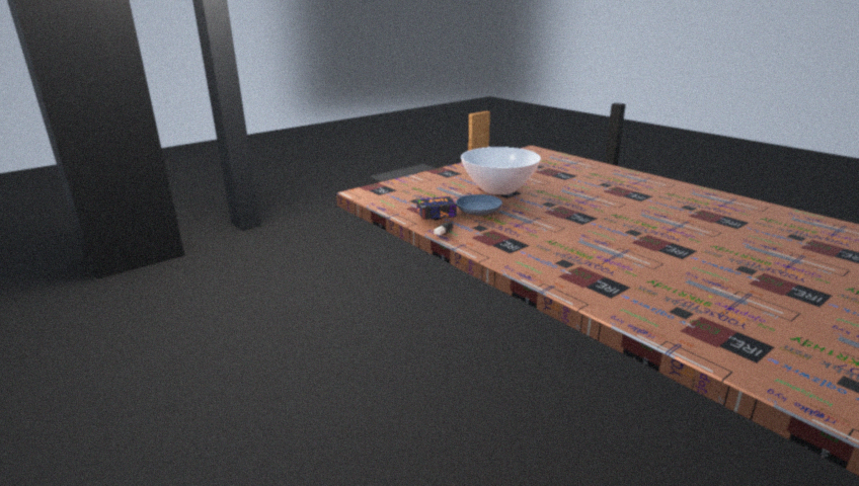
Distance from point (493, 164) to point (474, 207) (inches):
7 inches
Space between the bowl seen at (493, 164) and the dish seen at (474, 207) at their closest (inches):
1 inch
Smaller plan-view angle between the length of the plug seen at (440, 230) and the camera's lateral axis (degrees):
52 deg
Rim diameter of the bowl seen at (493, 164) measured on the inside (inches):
6 inches
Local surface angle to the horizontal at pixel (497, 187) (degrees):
49 deg
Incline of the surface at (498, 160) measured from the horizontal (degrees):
60 deg
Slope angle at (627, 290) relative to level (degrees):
0 deg
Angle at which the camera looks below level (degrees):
24 deg
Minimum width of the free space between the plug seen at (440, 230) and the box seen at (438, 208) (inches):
2 inches
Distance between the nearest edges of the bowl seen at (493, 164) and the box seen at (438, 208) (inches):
3 inches
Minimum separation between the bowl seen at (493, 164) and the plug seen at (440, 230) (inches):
6 inches
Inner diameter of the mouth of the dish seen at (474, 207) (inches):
3 inches
